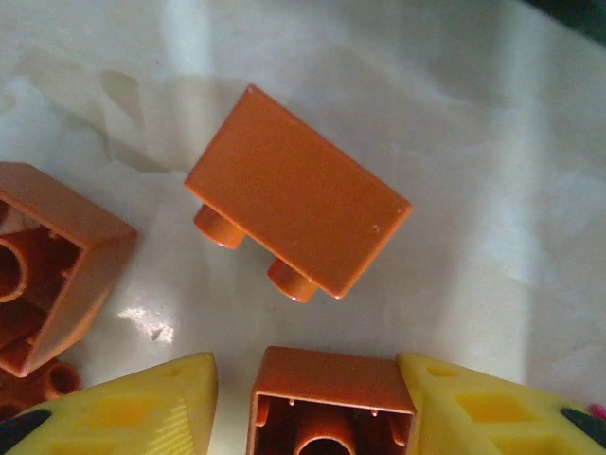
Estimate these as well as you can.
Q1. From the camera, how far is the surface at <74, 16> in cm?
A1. Approximately 8.6 cm.

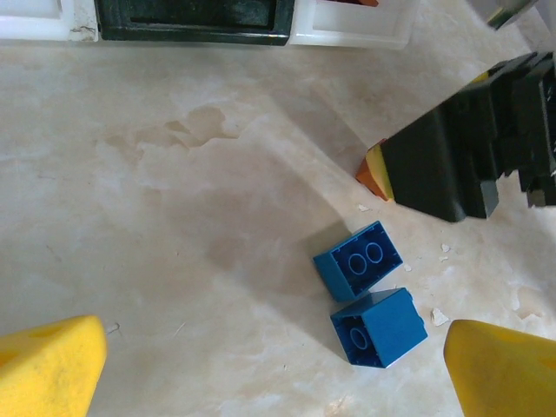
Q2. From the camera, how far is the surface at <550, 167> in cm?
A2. Approximately 14.1 cm.

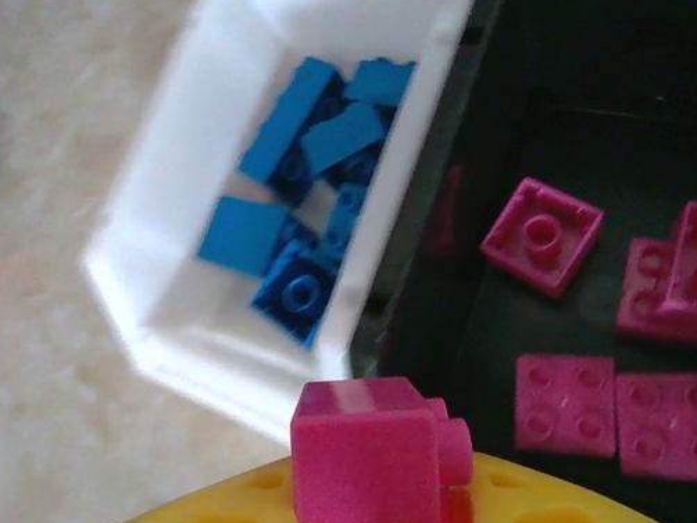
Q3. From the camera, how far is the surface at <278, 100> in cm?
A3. Approximately 25.8 cm.

